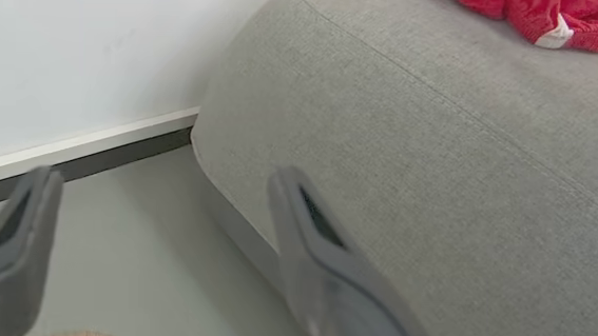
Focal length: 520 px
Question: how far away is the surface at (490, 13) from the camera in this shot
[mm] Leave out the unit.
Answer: 514

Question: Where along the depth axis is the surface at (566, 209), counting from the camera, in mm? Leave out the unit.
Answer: 404

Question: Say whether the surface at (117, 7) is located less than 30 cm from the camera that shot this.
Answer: no

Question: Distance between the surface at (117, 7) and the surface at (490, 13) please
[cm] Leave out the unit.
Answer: 36.0

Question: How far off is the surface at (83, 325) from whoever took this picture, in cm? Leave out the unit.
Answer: 51.2

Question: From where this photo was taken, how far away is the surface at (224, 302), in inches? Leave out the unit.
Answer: 24.3

